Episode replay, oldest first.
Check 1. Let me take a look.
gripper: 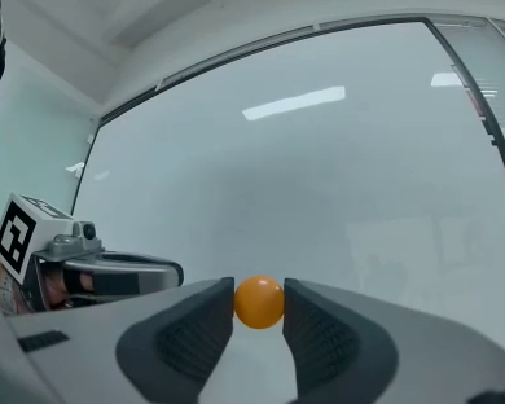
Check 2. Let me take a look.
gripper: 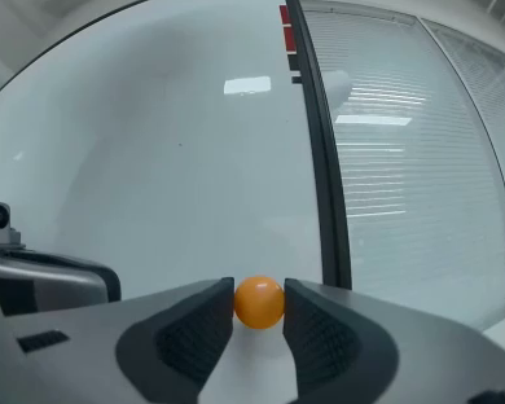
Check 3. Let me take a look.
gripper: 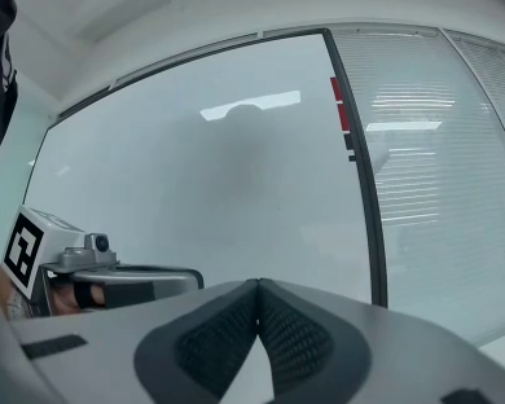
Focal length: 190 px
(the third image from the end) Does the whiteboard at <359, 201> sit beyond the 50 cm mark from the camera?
Nope.
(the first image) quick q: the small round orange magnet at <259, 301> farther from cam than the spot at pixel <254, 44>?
Nope.
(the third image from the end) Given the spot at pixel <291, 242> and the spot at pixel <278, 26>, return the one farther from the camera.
The spot at pixel <278, 26>.
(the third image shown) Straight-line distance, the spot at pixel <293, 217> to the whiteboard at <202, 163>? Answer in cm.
Approximately 17.6 cm.
